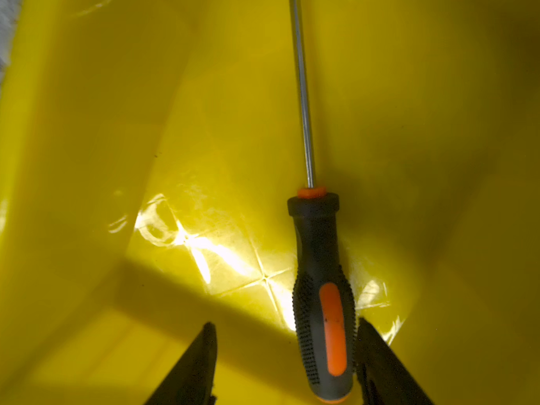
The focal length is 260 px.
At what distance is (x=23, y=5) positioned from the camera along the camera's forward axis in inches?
2.80

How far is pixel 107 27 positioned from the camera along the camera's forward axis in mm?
83

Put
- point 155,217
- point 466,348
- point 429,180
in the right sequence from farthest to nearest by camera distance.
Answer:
point 155,217 → point 429,180 → point 466,348

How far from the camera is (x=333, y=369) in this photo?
124mm

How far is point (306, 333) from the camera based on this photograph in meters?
0.127

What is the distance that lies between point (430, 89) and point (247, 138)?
0.090 metres

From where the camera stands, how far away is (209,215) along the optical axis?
0.145m

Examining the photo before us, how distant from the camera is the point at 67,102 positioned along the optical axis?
0.276ft

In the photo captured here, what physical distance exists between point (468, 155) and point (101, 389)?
19.8 centimetres

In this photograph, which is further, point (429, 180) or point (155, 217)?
point (155, 217)

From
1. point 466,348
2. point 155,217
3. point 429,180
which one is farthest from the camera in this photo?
point 155,217

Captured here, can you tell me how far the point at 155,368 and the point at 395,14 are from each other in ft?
0.648

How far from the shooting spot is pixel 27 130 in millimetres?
78

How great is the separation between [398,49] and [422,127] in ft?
0.115

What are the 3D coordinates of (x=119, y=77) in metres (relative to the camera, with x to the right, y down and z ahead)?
(-0.052, -0.042, 0.095)

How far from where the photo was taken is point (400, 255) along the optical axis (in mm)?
135

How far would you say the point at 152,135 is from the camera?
0.129 meters

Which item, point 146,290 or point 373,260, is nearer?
point 373,260

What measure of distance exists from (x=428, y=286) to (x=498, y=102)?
0.090 m

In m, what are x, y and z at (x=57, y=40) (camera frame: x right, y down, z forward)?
(-0.058, -0.042, 0.074)

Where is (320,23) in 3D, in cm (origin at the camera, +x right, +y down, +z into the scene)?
(2.3, -7.7, 11.5)

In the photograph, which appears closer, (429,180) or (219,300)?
(429,180)

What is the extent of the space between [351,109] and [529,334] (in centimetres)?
10.4
